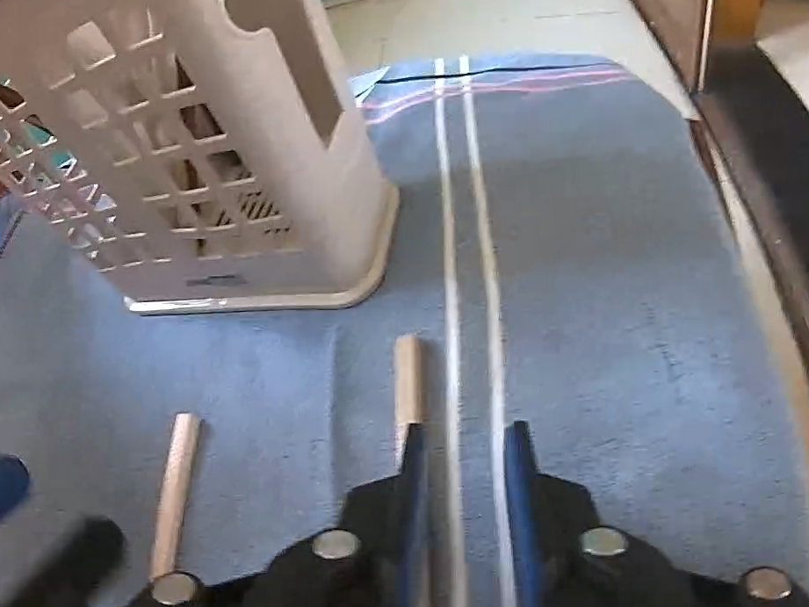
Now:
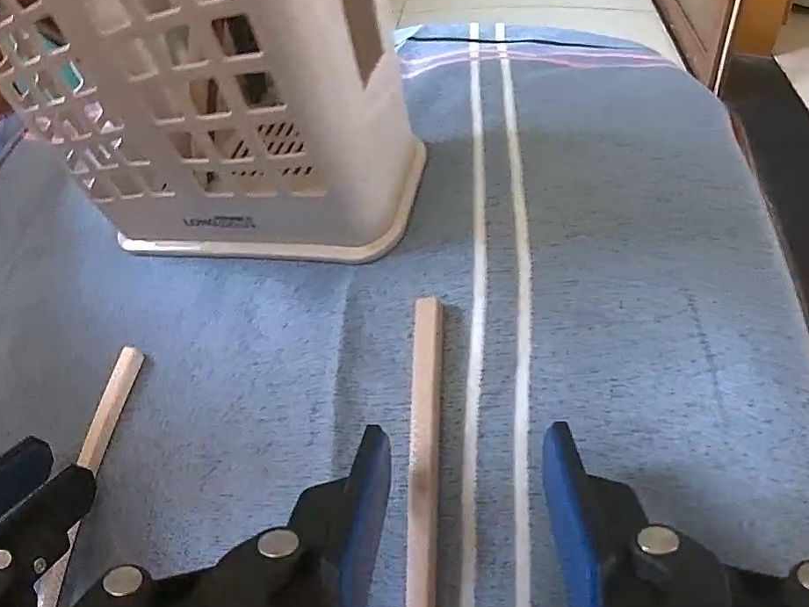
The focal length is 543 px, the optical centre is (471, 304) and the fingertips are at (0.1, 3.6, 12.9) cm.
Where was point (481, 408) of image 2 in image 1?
[461, 433]
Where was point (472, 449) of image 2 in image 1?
[454, 472]
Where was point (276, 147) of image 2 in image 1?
[255, 213]
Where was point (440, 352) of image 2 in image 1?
[421, 385]
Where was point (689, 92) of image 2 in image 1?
[647, 108]
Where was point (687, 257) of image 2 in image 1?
[647, 273]
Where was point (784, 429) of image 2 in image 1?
[747, 430]
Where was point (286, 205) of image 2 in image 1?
[271, 262]
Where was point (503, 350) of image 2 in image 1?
[478, 378]
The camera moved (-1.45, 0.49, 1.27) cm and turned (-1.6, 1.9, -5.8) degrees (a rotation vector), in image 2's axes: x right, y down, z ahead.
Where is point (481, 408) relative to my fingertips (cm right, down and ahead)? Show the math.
In image 1: (461, 433)
Lens distortion: small
Corrected for the turn = (461, 433) rotated by (1.6, -1.9, 5.8) degrees = (431, 415)
Shift in x = 431 - 481 = -50 px
Pixels from centre = 431 - 471 = -40 px
Depth = (focal length * move right - pixels from centre * move ahead) / shift = (543 * (-1.45) - (-40) * 1.27) / (-50) = (-787.35 - (-50.8)) / (-50) = -736.55 / (-50) = 14.7 cm
Right of the camera = (x - centre x) * depth / focal length = (481 - 471) * 14.7 / 543 = 0.3 cm
Down from the camera = (y - centre y) * depth / focal length = (408 - 304) * 14.7 / 543 = 2.8 cm
Offset = (right, down, depth) - fingertips = (0.3, 2.8, 14.7) - (0.1, 3.6, 12.9) = (0.2, -0.8, 1.8) cm
Between the fingers? no
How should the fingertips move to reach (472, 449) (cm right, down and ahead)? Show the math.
In image 1: (454, 472)
Lens distortion: small
Corrected for the turn = (454, 472) rotated by (1.6, -1.9, 5.8) degrees = (420, 452)
Shift in x = 420 - 472 = -52 px
Pixels from centre = 420 - 471 = -51 px
Depth = (focal length * move right - pixels from centre * move ahead) / shift = (543 * (-1.45) - (-51) * 1.27) / (-52) = (-787.35 - (-64.77)) / (-52) = -722.58 / (-52) = 13.9 cm
Right of the camera = (x - centre x) * depth / focal length = (472 - 471) * 13.9 / 543 = 0.0 cm
Down from the camera = (y - centre y) * depth / focal length = (449 - 304) * 13.9 / 543 = 3.7 cm
Offset = (right, down, depth) - fingertips = (0.0, 3.7, 13.9) - (0.1, 3.6, 12.9) = (-0.1, 0.1, 1.0) cm
Between the fingers? maybe
